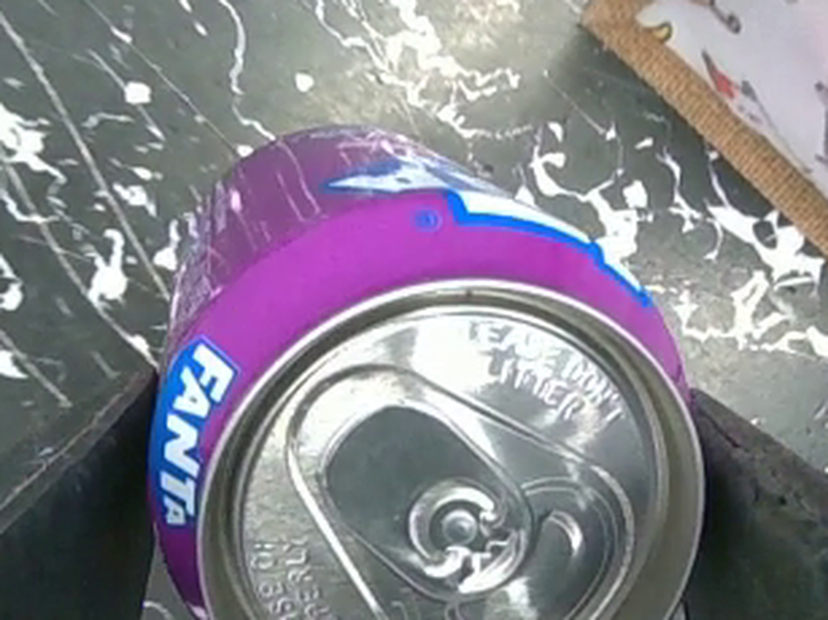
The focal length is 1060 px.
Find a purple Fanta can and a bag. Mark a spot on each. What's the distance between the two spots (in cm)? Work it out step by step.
Purple Fanta can: at (427, 486), depth ≈ 11.4 cm
Bag: at (786, 9), depth ≈ 22.3 cm
Gap in the image plane ≈ 10.9 cm
Depth gap = 22.3 - 11.4 = 10.9 cm
Distance = √(gap in the image plane² + depth gap²) = √(10.9² + 10.9²) = 15.4 cm
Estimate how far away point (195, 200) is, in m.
0.313
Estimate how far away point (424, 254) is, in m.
0.115
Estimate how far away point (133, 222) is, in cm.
31.3
